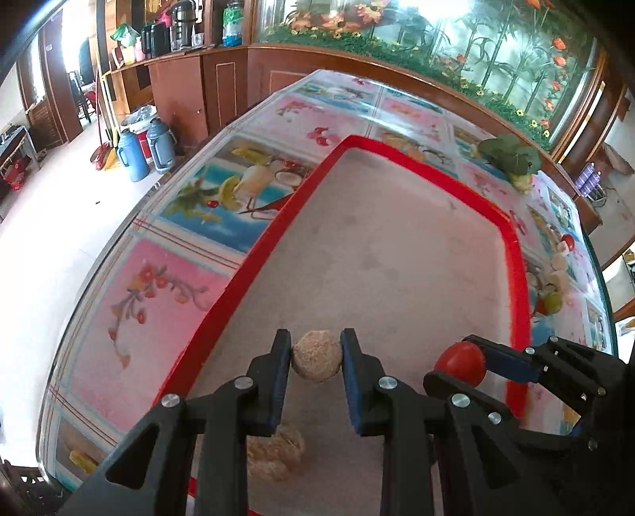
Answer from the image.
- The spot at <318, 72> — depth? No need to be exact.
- 40 centimeters
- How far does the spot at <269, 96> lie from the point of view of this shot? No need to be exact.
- 28 centimeters
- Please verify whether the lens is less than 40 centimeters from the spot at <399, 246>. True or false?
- true
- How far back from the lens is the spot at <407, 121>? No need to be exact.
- 33 centimeters
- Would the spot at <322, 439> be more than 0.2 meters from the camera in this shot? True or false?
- false
